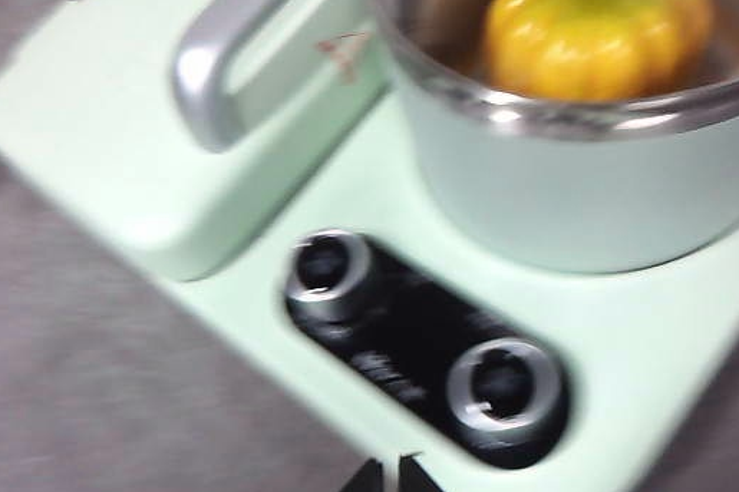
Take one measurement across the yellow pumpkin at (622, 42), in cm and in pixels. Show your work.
Physical size: about 8.3 cm
Opposite edges: (484, 42), (708, 42)
Size in pixels = 708 - 484 = 224 px
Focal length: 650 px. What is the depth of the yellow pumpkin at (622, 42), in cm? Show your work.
Depth = focal length * physical size / size in pixels = 650 * 8.3 / 224 = 24.1 cm
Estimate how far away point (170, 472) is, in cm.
31.4
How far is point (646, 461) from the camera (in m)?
0.218
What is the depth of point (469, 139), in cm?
20.2
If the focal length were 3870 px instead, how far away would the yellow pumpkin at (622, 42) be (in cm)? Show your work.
Depth = focal length * physical size / size in pixels = 3870 * 8.3 / 224 = 143.4 cm
